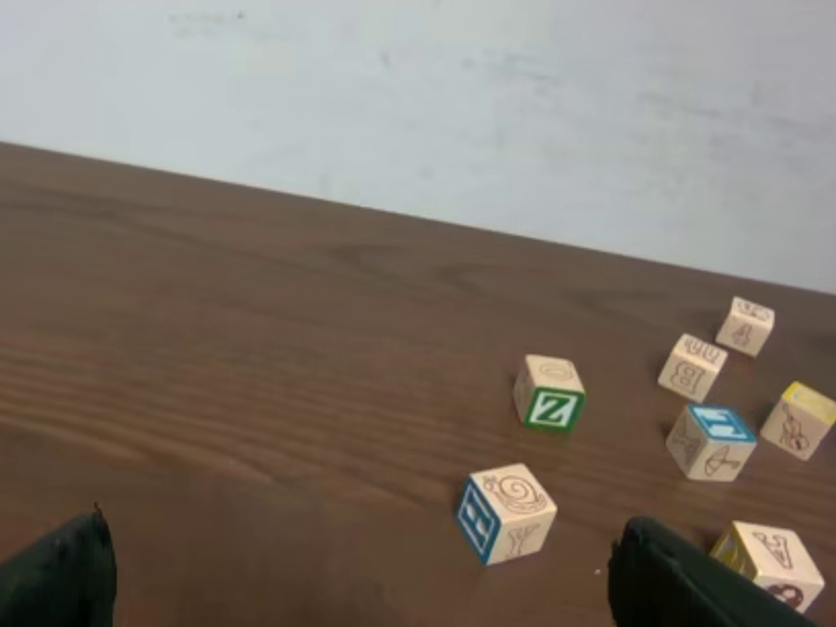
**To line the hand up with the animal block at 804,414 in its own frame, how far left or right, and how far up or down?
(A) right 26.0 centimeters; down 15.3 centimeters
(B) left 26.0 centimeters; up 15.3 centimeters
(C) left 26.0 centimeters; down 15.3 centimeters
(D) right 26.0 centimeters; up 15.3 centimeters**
A

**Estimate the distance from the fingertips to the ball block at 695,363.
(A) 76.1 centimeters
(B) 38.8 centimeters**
B

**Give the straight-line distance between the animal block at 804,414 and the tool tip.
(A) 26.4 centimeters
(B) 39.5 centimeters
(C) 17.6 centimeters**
B

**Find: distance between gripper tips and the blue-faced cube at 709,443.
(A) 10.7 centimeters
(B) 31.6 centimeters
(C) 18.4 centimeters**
B

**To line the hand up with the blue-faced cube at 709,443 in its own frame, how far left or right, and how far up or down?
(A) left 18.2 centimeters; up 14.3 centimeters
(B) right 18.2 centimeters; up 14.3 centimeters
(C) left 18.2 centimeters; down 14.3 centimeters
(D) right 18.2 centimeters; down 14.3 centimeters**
D

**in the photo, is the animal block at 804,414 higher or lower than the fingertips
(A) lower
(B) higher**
B

